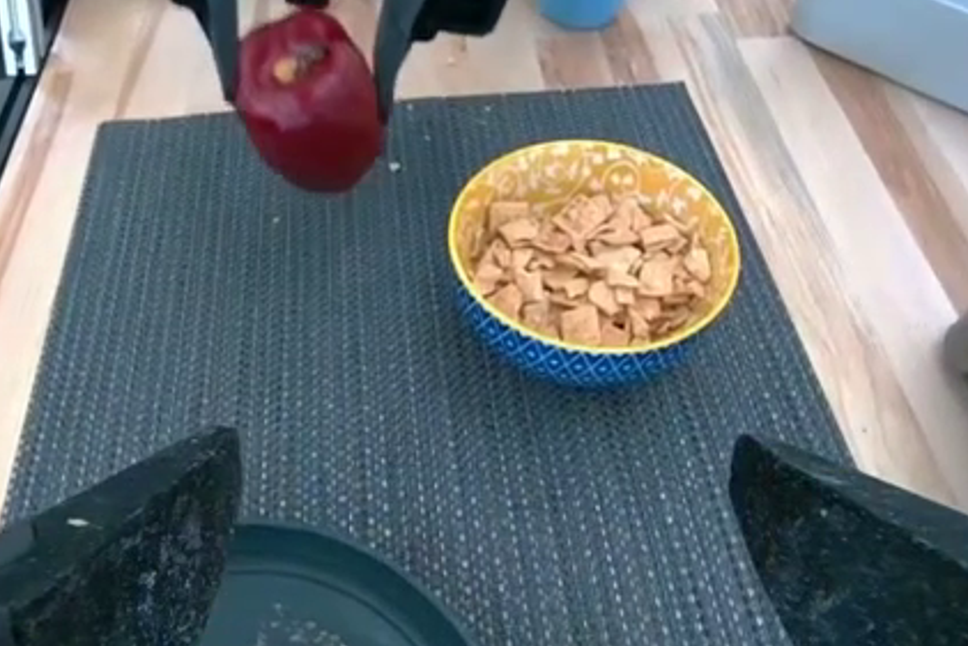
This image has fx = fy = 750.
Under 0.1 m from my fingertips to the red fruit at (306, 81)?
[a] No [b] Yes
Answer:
a
